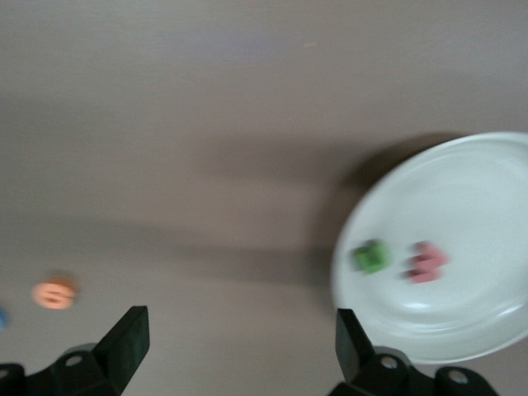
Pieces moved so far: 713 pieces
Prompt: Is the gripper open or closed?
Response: It is open.

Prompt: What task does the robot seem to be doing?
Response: It seems to be gathering small colourful pieces onto a plate.

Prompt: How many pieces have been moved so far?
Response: So far, 713 pieces have been moved.

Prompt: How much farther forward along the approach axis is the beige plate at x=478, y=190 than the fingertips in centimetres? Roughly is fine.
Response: 8 centimeters

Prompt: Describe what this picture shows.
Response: A blurry view past two black gripper fingers shows a white plate holding a green piece and a pink piece, with an orange piece and a bit of something blue off to the left on a plain greyish surface.

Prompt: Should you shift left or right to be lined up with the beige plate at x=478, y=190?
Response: Right

